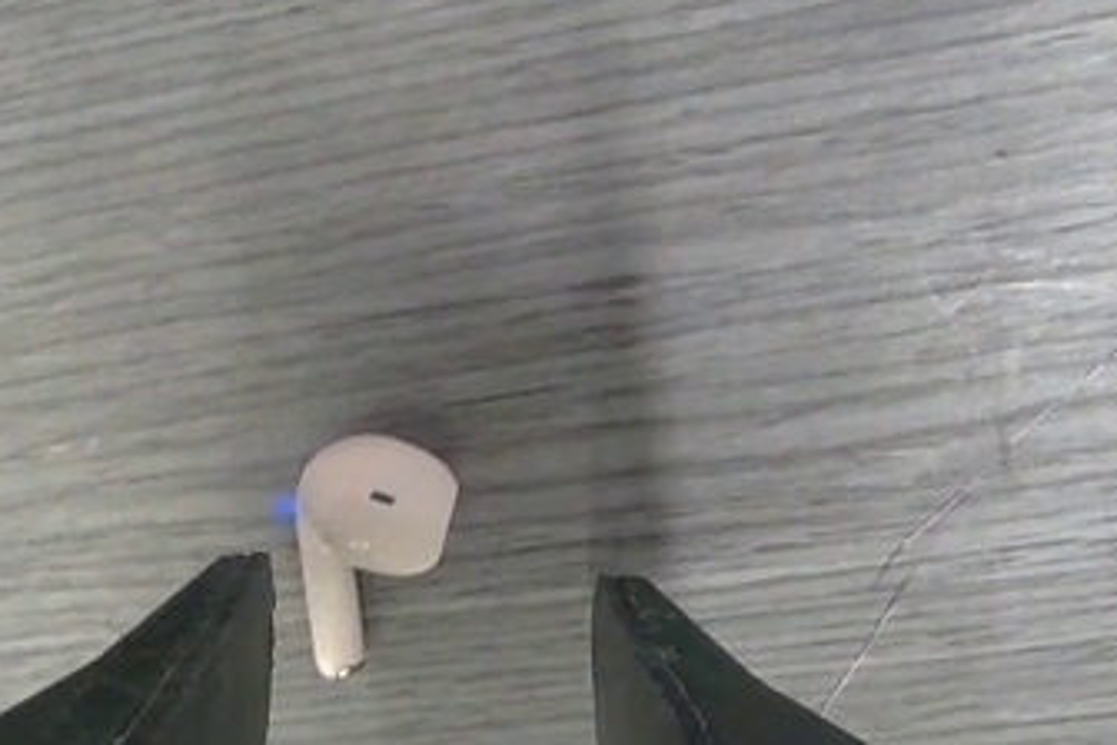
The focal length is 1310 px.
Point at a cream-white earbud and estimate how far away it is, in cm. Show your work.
Position in the image: (377, 493)
Edge pixels: (300, 557), (440, 557)
Apparent size = 440 - 300 = 140 px
Real size ≈ 1.7 cm
Depth = focal length * real size / apparent size = 1310 * 1.7 / 140 = 15.9 cm
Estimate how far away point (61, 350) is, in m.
0.156
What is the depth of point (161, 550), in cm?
16.1
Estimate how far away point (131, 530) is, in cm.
16.1
